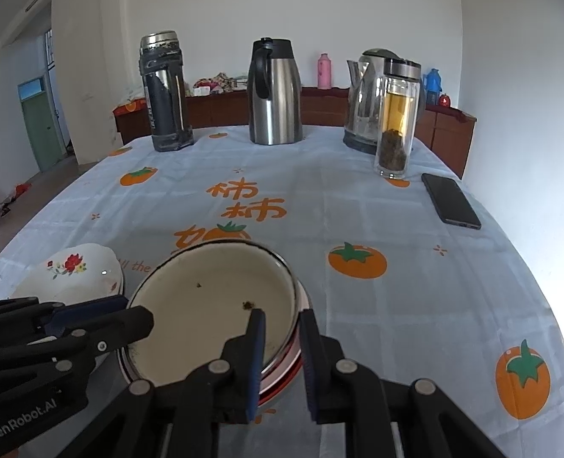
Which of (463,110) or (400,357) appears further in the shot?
(463,110)

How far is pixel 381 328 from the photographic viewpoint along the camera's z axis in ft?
0.644

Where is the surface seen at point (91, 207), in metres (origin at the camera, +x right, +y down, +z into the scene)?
(-0.362, -0.050, 0.399)

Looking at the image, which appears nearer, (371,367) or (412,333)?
(371,367)

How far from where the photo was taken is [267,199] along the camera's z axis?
0.371 m

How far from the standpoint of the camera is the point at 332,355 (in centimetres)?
8.4

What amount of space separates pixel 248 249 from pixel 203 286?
0.041 m

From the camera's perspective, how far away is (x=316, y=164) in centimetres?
47.4

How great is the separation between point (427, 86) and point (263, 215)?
100.66 inches

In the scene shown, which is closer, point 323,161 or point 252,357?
point 252,357

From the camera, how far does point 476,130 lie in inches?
68.69

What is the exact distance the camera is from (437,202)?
0.353 meters

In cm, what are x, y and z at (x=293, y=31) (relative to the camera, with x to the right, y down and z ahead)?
(11.0, -189.5, 194.3)

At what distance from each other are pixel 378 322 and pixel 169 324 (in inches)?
6.53

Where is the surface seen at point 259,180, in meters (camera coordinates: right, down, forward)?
(-0.036, -0.080, 0.424)

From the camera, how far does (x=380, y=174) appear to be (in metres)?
0.443

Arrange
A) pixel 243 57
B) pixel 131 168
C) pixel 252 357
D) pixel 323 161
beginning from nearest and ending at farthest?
pixel 252 357
pixel 323 161
pixel 131 168
pixel 243 57

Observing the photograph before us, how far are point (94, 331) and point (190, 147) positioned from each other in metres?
0.608

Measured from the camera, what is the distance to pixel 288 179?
424 millimetres

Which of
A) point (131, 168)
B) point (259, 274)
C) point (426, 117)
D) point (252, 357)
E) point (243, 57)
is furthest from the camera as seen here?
point (243, 57)

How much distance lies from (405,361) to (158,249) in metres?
0.287

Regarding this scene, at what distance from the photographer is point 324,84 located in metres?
2.114

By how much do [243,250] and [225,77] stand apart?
8.809 ft
